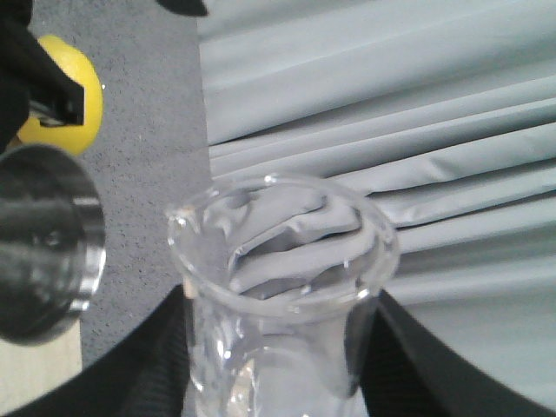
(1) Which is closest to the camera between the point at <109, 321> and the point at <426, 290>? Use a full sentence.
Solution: The point at <109, 321> and the point at <426, 290> differ in depth, and the closer of them is the point at <109, 321>.
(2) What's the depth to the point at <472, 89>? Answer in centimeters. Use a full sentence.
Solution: The range from the camera to the point at <472, 89> is 62.6 cm.
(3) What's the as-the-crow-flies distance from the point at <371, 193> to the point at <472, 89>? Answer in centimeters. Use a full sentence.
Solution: distance from the point at <371, 193> to the point at <472, 89> is roughly 21.5 cm
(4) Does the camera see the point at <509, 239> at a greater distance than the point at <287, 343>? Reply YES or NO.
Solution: YES
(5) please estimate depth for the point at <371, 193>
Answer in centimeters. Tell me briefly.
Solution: The point at <371, 193> sits 60.5 cm from the camera.
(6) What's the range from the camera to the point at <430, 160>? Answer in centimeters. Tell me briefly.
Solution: The point at <430, 160> is at a depth of 58.9 cm.
